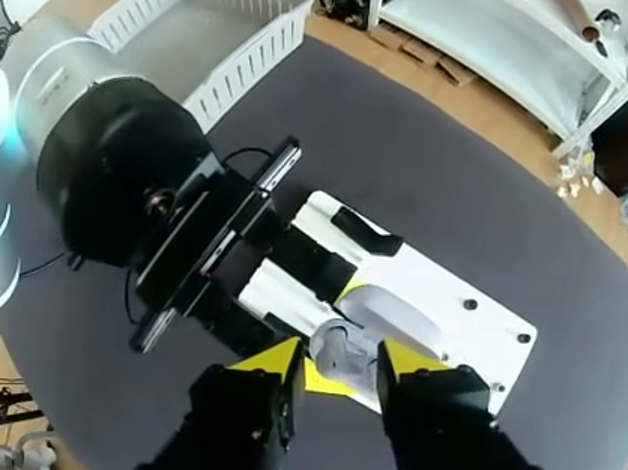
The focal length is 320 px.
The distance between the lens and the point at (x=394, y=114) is 362 mm.
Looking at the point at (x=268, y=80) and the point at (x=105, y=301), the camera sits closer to the point at (x=105, y=301).
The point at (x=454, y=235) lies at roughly 318 mm from the camera.
